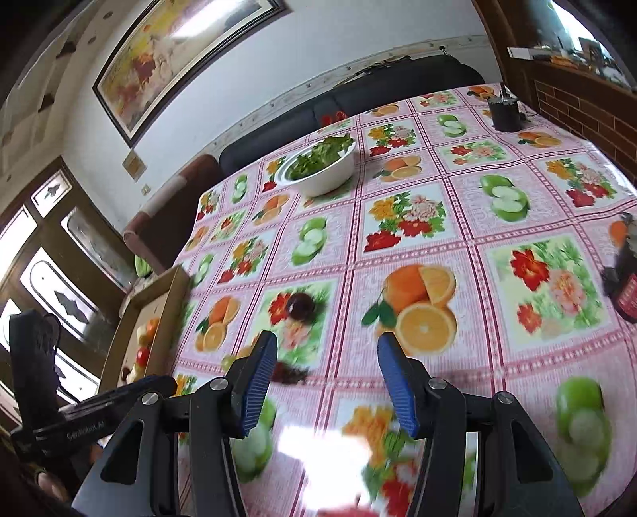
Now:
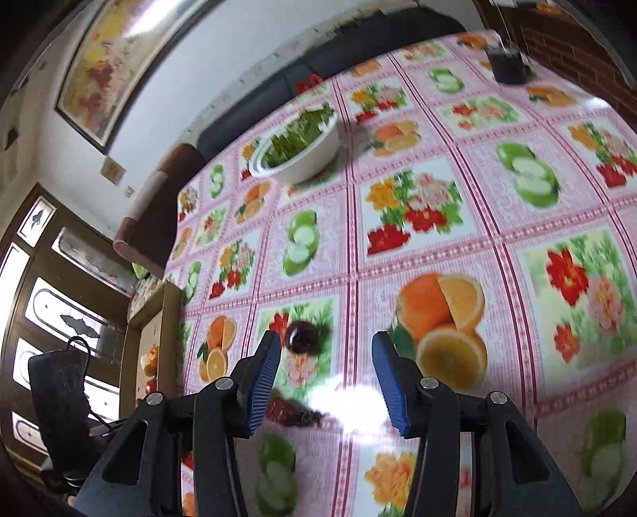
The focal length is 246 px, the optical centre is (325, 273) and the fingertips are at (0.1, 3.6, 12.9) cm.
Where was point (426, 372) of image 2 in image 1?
[404, 337]
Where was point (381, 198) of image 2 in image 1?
[381, 211]
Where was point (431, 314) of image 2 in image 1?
[411, 293]
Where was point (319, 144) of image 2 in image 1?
[337, 165]
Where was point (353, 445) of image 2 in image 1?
[333, 400]
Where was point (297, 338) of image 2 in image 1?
[297, 304]
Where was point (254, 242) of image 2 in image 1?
[268, 239]
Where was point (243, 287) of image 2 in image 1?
[253, 274]
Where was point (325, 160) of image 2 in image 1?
[340, 181]
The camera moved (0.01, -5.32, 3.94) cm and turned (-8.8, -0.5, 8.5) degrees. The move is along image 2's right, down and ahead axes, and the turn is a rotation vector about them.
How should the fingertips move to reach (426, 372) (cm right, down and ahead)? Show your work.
Same point in image 1: (404, 337)
Lens distortion: too large to triangulate
Estimated depth ≈ 14.0 cm
Right of the camera ≈ 6.6 cm
Down from the camera ≈ 6.4 cm
From the fingertips = (right, down, depth) - fingertips = (6.6, 6.4, 14.0) - (0.1, 3.6, 12.9) = (6.5, 2.8, 1.1) cm
Would the fingertips close on that exact spot? no
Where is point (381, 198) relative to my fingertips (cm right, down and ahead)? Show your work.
Same point in image 1: (381, 211)
Lens distortion: small
Corrected for the turn = (381, 211) rotated by (8.8, 0.5, -8.5) degrees = (373, 160)
Parallax in y = 160 - 198 = -38 px
Pixels from centre = 160 - 273 = -113 px
Depth = (focal length * move down - pixels from centre * move ahead) / parallax = (246 * (-5.32) - (-113) * 3.94) / (-38) = (-1308.72 - (-445.22)) / (-38) = -863.5 / (-38) = 22.7 cm
Right of the camera ≈ 5.5 cm
Down from the camera ≈ -7.3 cm
From the fingertips = (right, down, depth) - fingertips = (5.5, -7.3, 22.7) - (0.1, 3.6, 12.9) = (5.4, -10.9, 9.8) cm
Would the fingertips close on that exact spot? no
